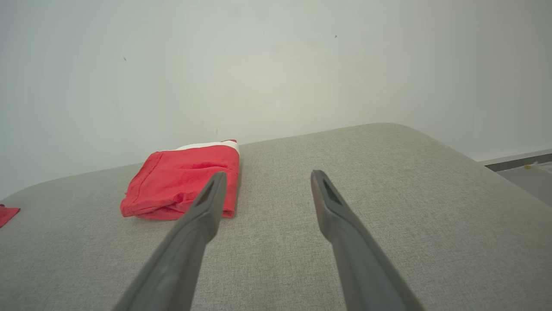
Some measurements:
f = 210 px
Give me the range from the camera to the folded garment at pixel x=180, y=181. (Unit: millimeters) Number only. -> 299
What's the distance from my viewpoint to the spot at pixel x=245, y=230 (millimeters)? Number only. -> 255
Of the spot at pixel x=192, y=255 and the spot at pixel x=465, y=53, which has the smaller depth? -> spot at pixel x=192, y=255
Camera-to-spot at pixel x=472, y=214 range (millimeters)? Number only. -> 232
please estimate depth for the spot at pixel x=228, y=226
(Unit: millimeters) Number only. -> 263
